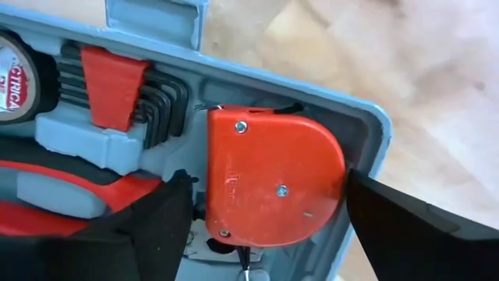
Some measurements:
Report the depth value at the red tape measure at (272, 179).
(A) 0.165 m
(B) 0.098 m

(B)

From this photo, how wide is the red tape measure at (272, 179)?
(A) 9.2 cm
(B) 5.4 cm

(B)

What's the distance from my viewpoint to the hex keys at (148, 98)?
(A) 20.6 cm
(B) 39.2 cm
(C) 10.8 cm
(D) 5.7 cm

(C)

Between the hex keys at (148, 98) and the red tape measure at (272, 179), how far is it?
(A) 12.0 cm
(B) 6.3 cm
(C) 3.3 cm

(B)

